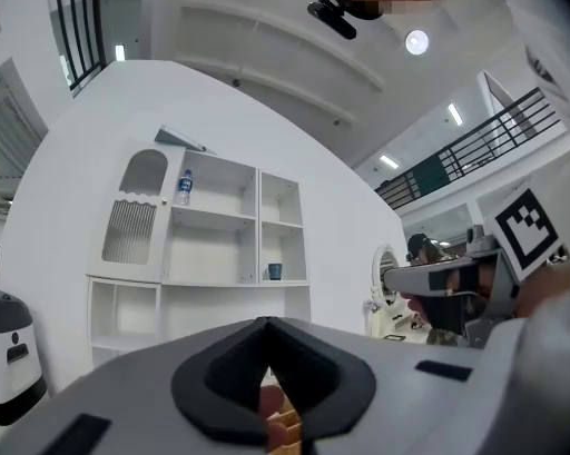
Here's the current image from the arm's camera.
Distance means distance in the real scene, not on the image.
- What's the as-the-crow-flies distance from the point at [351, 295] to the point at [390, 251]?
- 0.76 m.
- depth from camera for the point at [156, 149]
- 0.62 m.
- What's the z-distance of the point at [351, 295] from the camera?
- 1.29 m.
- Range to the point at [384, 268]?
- 1.62 m.
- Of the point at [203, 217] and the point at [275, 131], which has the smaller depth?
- The point at [203, 217].
